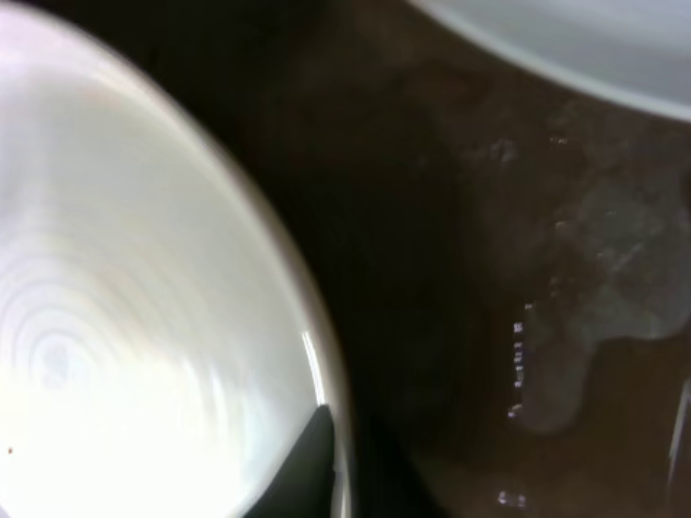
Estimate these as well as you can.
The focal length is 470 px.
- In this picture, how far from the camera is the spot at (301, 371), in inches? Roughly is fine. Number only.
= 4
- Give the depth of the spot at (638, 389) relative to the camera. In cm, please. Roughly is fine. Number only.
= 8
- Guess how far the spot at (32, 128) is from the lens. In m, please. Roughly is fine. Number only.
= 0.12
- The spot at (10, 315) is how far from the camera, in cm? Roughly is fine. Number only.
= 14
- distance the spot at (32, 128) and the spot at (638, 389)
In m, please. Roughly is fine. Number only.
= 0.15
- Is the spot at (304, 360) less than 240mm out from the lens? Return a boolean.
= true
